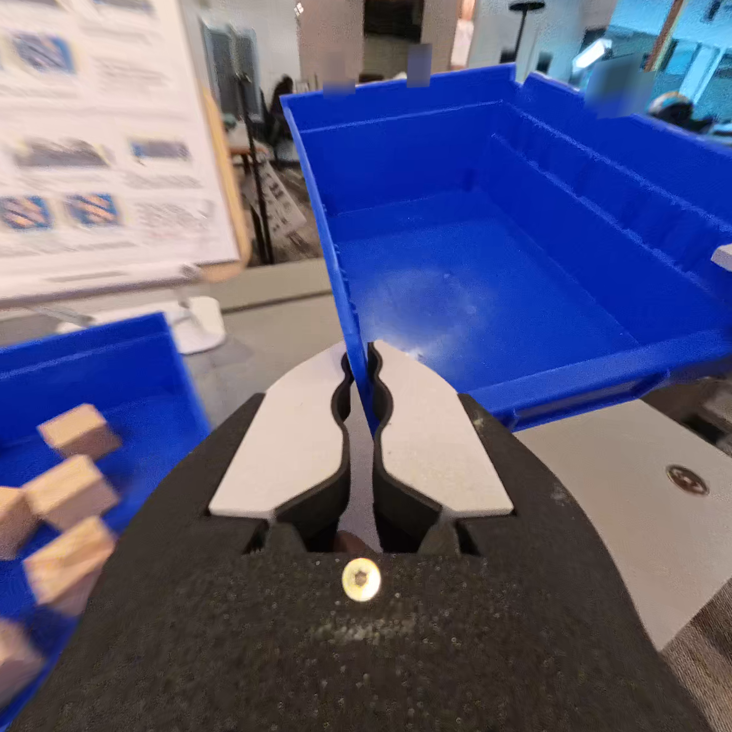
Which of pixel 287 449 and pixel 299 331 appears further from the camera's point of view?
pixel 299 331

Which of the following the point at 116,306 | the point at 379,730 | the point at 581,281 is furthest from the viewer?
the point at 116,306

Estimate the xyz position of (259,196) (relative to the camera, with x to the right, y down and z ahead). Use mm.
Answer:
(-557, -881, 1599)

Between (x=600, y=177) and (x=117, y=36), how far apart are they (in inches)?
19.10

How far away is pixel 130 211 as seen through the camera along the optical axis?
1.111 ft

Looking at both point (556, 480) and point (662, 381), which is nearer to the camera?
point (556, 480)

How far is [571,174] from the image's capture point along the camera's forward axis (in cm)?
23.3

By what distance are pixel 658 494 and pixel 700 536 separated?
0.039 metres

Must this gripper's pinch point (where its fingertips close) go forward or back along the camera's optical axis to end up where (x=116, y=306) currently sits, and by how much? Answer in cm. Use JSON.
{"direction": "forward", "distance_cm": 39.2}

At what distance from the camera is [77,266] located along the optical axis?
32.5 cm

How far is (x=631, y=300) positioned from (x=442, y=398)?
19.9 centimetres

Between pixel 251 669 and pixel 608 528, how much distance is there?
0.347 meters

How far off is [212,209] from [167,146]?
0.074 metres

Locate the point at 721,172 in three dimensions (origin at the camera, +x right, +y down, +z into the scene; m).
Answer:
(0.179, -0.098, 0.155)

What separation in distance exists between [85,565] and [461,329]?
30.5 centimetres

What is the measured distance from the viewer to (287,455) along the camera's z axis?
75 millimetres

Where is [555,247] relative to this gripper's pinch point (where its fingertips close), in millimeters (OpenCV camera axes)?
(160, -90, 114)

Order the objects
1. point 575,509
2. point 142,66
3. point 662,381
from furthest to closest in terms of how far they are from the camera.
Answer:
point 142,66 > point 662,381 > point 575,509

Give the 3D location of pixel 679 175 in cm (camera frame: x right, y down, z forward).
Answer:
(17.5, -10.6, 17.1)

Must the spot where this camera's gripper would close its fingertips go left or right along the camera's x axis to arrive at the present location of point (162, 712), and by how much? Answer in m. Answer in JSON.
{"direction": "left", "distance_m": 0.023}

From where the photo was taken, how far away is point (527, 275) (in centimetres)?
25.5

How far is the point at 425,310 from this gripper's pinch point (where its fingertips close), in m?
0.114

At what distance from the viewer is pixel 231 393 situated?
1.275 ft

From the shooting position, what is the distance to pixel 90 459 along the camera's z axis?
0.995 ft

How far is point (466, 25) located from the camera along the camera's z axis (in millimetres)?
4251

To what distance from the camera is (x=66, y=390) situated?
1.057 feet

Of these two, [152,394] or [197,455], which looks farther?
[152,394]
